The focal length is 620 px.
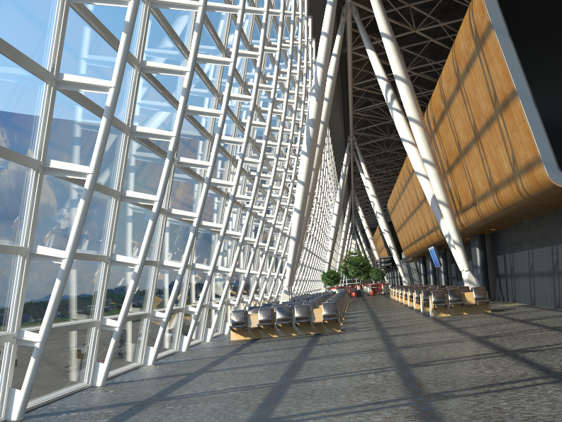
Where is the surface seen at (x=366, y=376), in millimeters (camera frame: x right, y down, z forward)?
(1252, 2411, 8907)

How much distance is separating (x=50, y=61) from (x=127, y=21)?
1.11 metres

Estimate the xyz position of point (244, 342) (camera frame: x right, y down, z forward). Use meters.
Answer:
(-1.02, 3.63, 17.06)

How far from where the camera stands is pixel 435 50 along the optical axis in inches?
1844

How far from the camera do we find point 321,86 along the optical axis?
81.6 ft

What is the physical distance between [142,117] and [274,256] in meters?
15.6

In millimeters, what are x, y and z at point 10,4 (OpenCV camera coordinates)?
(-3021, -2281, 7268)

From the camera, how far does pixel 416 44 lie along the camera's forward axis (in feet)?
143

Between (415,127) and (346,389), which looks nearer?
(346,389)

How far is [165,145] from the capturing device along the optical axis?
42.9 ft

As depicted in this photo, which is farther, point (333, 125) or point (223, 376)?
point (333, 125)

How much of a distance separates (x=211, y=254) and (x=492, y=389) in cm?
1213

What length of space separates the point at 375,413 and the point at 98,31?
22.0ft

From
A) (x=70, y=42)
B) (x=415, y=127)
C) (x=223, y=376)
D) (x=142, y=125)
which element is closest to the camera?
(x=70, y=42)

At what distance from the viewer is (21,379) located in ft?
27.4

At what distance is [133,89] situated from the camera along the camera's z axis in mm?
11005

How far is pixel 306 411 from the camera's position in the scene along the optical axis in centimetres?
677

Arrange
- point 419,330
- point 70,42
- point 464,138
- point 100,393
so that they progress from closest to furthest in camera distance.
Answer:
point 70,42 → point 100,393 → point 419,330 → point 464,138

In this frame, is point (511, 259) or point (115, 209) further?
point (511, 259)

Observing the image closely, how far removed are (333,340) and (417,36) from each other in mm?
32956

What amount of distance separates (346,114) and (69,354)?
42510 mm

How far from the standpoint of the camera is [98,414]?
7707 mm

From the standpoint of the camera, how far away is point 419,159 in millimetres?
27729
